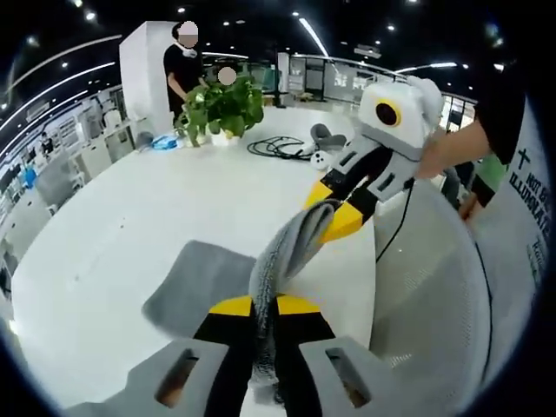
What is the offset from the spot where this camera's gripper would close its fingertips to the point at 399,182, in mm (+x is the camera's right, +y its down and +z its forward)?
(122, -78, 18)

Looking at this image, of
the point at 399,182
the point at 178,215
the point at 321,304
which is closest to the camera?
the point at 399,182

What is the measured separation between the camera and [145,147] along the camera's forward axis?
775mm

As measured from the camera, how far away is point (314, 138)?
709 millimetres

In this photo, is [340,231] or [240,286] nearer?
[340,231]

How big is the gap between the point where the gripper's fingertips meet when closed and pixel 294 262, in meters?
0.025

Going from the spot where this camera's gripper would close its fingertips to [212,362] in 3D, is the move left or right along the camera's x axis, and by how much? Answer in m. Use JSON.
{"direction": "left", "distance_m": 0.018}

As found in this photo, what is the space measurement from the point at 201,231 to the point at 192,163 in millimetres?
357

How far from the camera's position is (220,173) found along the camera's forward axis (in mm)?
554

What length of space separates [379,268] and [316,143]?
544mm

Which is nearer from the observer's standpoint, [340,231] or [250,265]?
[340,231]

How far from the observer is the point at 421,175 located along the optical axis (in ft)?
0.589

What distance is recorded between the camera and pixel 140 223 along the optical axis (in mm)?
380

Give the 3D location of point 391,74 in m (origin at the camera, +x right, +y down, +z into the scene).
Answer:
(4.092, -4.727, 3.970)

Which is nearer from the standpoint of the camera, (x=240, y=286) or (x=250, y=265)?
(x=240, y=286)

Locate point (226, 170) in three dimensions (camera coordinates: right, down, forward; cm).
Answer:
(-14.8, -13.1, 57.0)

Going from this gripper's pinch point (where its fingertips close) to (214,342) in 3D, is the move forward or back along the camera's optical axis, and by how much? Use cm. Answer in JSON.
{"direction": "back", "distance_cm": 6.6}

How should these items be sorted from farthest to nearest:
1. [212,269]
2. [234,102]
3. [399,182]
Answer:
[234,102]
[212,269]
[399,182]

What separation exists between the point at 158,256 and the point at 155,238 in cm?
5.7

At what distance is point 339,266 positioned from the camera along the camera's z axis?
0.311 metres

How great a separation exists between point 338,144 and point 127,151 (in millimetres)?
4226

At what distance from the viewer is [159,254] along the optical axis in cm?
31.5

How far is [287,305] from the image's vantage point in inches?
3.59

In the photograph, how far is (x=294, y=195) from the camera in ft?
1.546

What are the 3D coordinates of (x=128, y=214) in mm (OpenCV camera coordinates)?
(-408, 7, 404)

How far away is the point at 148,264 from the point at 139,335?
0.486ft

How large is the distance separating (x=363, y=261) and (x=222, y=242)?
0.277m
